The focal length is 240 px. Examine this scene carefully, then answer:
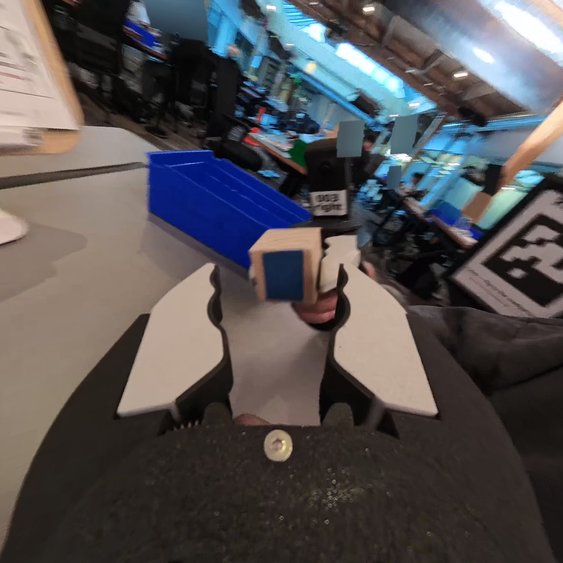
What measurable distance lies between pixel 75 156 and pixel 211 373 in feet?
1.99

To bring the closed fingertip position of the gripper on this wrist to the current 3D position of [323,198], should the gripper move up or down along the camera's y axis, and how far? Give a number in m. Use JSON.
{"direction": "up", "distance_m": 0.083}

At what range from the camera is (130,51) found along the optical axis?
4314 mm

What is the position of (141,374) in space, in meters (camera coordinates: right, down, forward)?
(-0.040, 0.027, 0.068)

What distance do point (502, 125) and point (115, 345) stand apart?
6630mm

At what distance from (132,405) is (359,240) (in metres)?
0.19

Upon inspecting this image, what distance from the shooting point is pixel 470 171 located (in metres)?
2.35

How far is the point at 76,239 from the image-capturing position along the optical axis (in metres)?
0.32

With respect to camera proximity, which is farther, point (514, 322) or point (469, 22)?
point (469, 22)

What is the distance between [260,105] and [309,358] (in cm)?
575.5

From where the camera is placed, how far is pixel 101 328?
0.25m

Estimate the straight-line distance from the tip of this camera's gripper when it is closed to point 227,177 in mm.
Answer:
500

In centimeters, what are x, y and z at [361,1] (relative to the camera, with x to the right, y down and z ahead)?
(147.7, -513.1, 433.5)

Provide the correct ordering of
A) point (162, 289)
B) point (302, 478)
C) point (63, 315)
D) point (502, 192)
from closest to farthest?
1. point (302, 478)
2. point (63, 315)
3. point (162, 289)
4. point (502, 192)

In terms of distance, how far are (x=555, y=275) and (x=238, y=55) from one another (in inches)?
228.05

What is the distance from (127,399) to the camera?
0.201 ft

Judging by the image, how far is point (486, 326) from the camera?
0.39m

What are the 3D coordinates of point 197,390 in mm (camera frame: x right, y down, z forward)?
(-23, 30, 64)

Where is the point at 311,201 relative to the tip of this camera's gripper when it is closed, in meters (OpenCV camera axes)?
(0.036, -0.083, 0.130)

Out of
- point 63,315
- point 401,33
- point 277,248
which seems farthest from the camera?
point 401,33

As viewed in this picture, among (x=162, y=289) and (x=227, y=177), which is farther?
(x=227, y=177)

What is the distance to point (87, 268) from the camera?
29.4 centimetres

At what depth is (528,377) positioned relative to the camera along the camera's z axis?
0.32 metres

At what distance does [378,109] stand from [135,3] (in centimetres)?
291.3

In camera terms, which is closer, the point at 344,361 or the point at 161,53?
the point at 344,361

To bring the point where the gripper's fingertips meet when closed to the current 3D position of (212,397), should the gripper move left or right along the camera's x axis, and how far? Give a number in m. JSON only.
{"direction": "left", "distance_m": 0.019}

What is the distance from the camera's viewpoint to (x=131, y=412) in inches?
2.31
